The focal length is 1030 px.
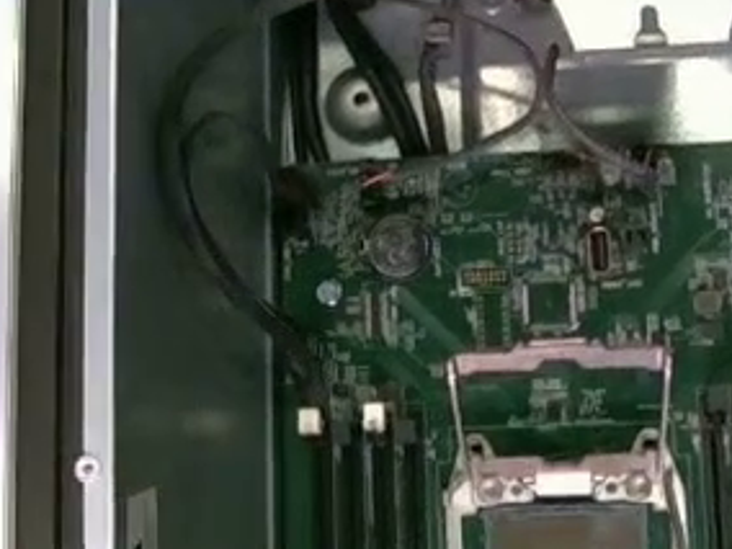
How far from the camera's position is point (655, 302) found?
12.78 inches

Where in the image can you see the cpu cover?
(558, 359)

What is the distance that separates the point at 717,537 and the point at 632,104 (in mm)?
143

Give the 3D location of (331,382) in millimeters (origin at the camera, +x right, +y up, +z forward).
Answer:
(-11, -35, 336)

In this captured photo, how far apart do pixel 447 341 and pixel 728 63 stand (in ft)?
0.435

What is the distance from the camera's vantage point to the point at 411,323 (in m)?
0.334

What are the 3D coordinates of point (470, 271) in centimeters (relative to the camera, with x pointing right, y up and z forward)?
(3.4, 0.1, 33.1)

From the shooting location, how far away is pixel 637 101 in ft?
1.090

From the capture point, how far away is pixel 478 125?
337 mm

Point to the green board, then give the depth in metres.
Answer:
(717,243), 0.323 metres

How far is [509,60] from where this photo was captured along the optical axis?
0.339 meters

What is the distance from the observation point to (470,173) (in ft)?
1.091

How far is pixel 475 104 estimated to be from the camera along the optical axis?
1.109 ft

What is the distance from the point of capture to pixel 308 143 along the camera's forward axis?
344mm
